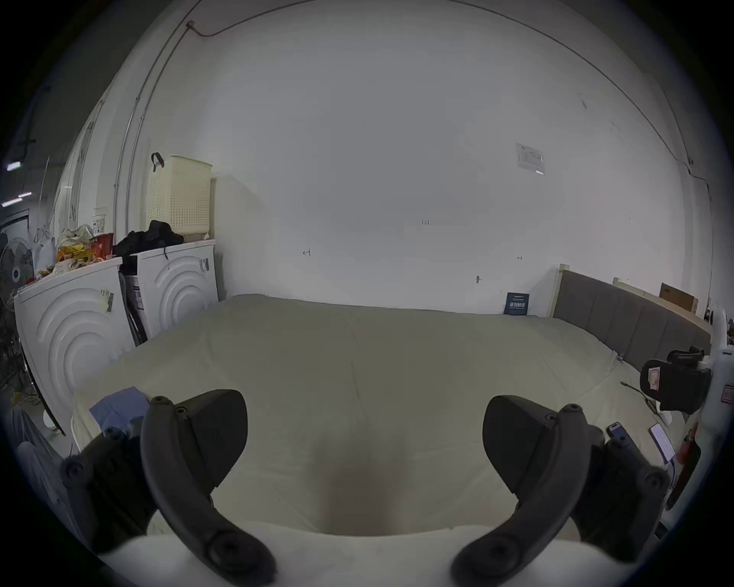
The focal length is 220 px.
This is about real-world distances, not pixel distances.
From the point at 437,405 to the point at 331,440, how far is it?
26.0 centimetres

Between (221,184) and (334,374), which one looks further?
(221,184)

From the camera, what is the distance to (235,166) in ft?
3.509

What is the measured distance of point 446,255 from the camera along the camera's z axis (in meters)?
1.118

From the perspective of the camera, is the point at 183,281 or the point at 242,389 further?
the point at 183,281

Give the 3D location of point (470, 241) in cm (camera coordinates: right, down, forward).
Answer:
(56.8, -29.3, 108.5)

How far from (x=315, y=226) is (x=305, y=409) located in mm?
964

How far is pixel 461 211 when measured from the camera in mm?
1047

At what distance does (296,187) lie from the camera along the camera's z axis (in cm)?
109.0

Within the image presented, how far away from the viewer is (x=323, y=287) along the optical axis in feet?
4.018

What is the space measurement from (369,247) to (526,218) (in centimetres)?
96.4

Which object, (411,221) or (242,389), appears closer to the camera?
(242,389)

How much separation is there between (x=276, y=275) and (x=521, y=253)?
147.7cm

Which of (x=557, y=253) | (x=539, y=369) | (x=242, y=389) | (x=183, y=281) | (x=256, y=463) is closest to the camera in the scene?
(x=256, y=463)

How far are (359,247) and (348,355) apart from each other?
0.664 meters

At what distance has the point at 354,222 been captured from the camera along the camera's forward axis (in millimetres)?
1117

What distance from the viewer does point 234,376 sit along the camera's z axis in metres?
0.491

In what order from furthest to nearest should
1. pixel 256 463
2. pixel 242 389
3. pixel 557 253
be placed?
pixel 557 253, pixel 242 389, pixel 256 463

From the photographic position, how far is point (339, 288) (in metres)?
1.217

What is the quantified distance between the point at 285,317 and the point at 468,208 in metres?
1.080

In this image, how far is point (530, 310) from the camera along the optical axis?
1.142 m

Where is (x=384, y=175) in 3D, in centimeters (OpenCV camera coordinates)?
(9.0, -62.7, 103.7)

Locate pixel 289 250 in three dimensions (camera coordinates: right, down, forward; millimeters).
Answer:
(-450, -257, 1188)
